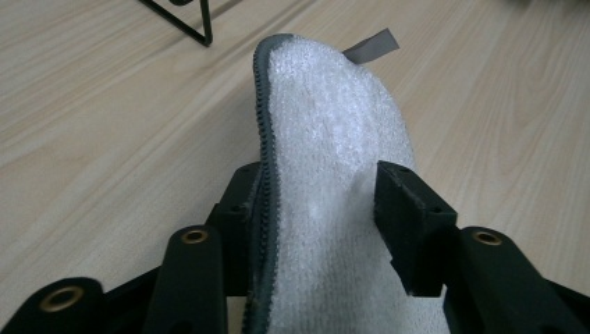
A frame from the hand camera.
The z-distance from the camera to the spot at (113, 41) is 6.7 in.
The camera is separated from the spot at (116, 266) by 4.7 in.
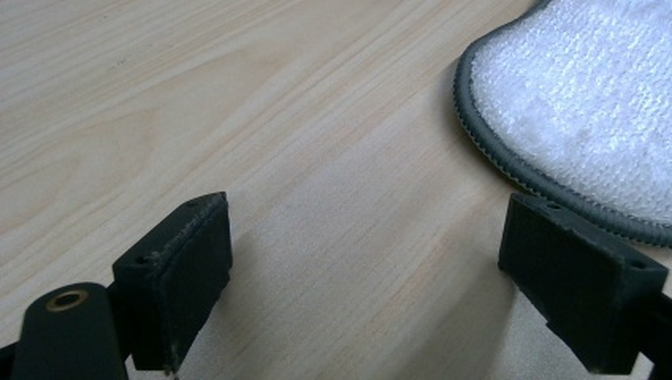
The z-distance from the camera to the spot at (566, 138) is 4.7 in.
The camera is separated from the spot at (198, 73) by 5.5 in.
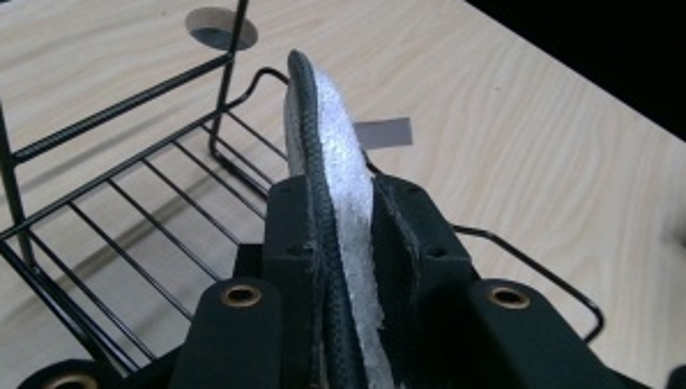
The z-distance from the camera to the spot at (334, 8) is 15.9 in.
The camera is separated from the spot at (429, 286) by 3.1 in.
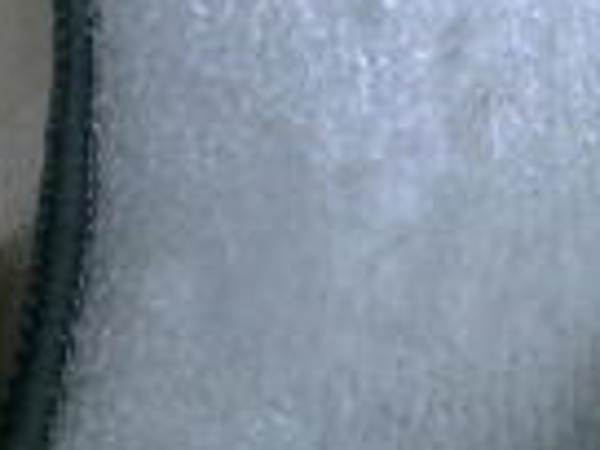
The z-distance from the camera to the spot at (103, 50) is 3.7 in.
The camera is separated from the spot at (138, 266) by 3.5 in.
